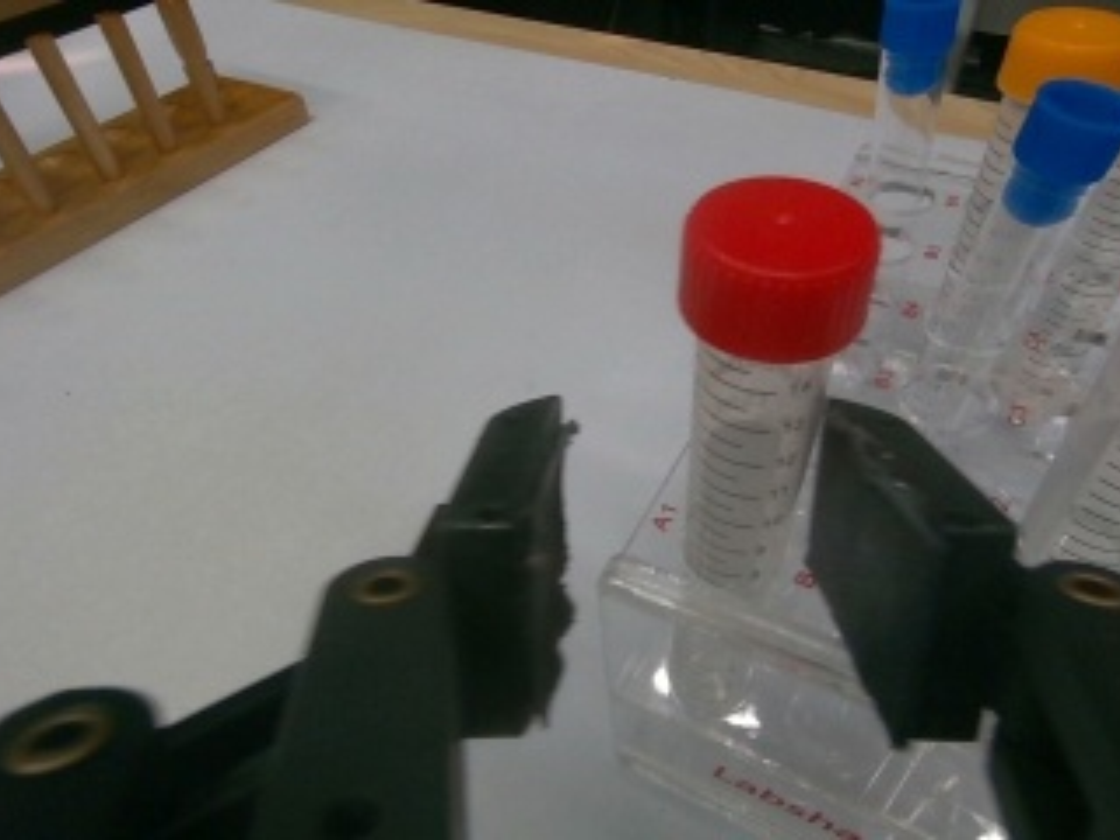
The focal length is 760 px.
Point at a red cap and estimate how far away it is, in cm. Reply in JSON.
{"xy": [778, 236], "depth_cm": 6.8}
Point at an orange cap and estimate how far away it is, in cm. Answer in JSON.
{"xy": [1072, 43], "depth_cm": 13.2}
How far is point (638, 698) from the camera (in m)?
0.138
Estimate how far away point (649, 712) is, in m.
0.140
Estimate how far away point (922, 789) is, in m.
0.117
